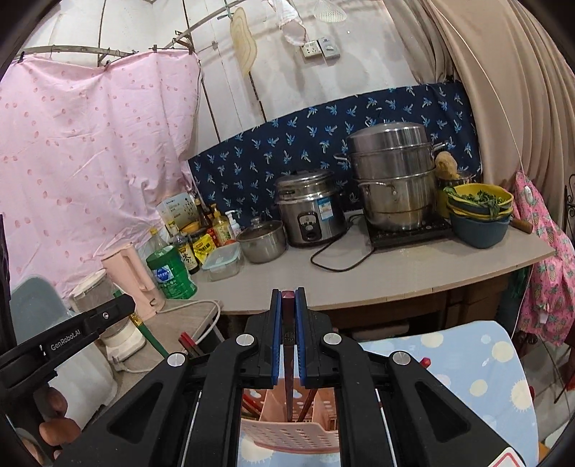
Q1. What's the camera depth reading for the spot at (223, 202)?
A1. 1.167 metres

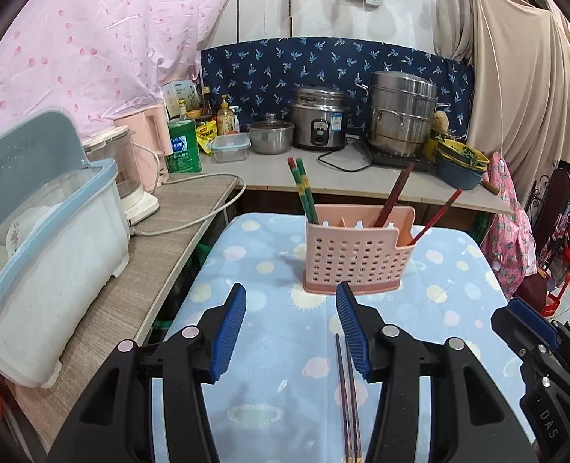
Q2. What's the camera depth reading for the spot at (176, 357)?
A2. 0.062 metres

